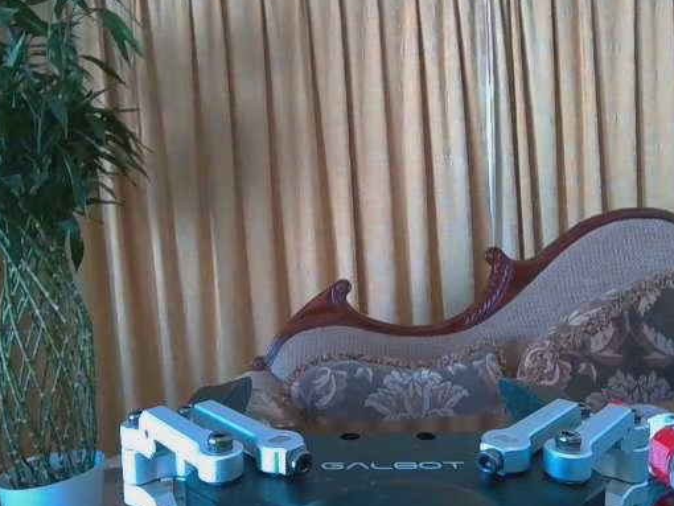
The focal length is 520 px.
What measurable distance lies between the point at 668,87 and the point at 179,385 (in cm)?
265.9

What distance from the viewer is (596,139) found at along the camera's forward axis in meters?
2.396

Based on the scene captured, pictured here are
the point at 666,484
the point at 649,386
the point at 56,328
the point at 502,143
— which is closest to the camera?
the point at 666,484

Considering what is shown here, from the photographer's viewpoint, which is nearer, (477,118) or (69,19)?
(69,19)

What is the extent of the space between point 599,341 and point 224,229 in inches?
64.36

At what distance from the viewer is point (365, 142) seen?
2.389 m

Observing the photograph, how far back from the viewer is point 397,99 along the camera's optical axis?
238.7 centimetres

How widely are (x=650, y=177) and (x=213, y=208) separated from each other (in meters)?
2.048

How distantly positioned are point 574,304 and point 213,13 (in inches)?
77.47

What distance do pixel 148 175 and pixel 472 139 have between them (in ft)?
4.889

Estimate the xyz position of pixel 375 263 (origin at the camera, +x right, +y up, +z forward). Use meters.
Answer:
(0.180, -0.050, 2.401)

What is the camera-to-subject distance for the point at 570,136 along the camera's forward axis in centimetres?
241.0

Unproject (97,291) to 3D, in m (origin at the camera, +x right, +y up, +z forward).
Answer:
(-1.118, -0.180, 2.442)

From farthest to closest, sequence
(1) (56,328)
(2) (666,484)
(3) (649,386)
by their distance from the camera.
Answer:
(1) (56,328)
(3) (649,386)
(2) (666,484)

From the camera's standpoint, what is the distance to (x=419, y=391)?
1.600 meters

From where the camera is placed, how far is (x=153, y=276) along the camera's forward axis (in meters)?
2.429

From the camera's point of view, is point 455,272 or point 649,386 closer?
point 649,386

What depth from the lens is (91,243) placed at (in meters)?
2.435

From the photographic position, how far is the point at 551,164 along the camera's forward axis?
2.412m

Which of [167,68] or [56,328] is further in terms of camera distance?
[167,68]

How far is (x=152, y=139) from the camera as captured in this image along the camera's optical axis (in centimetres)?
241.5

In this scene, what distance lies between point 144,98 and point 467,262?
165.4 centimetres

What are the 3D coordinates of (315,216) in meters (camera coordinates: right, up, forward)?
(-0.100, 0.169, 2.414)
